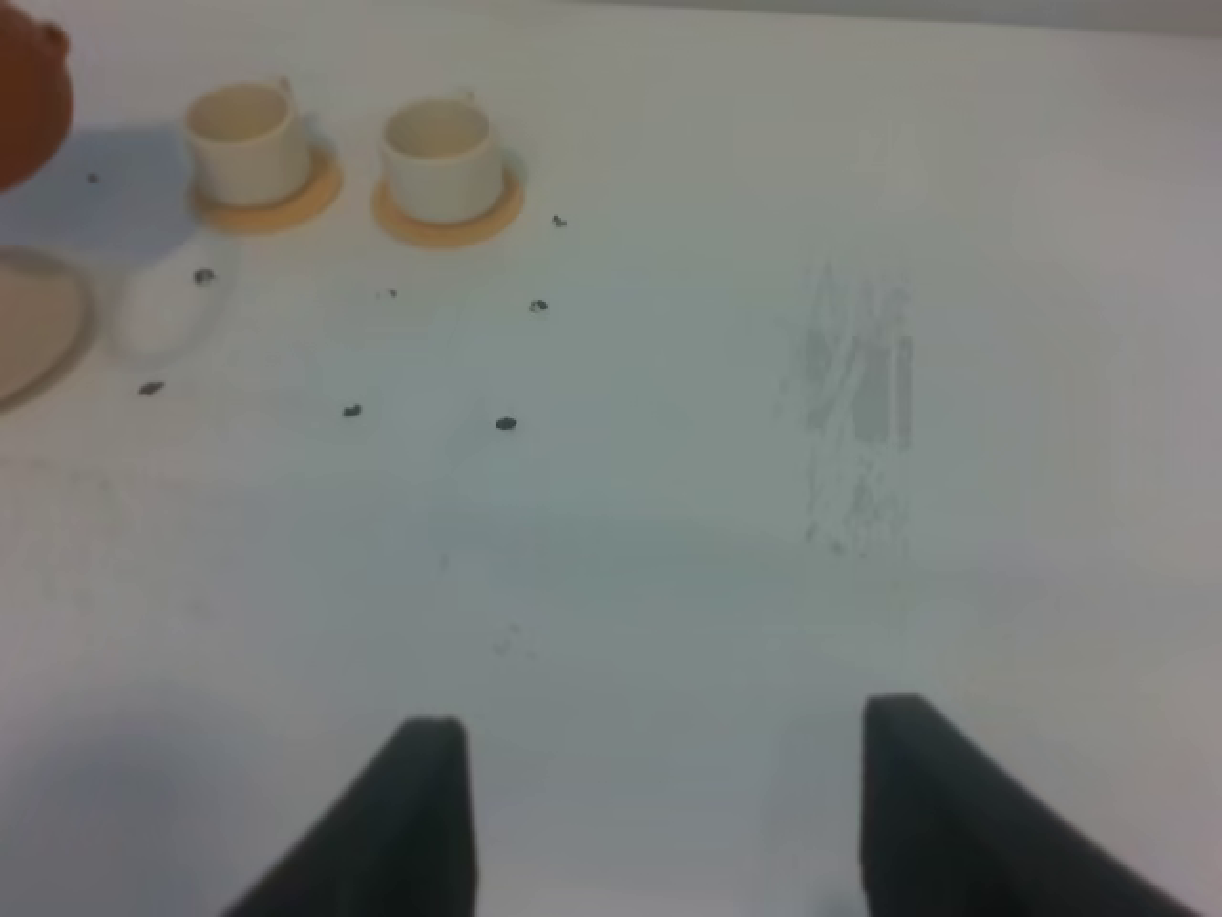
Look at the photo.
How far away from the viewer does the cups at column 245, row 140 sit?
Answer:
56.5 cm
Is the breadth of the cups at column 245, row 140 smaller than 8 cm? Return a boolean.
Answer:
True
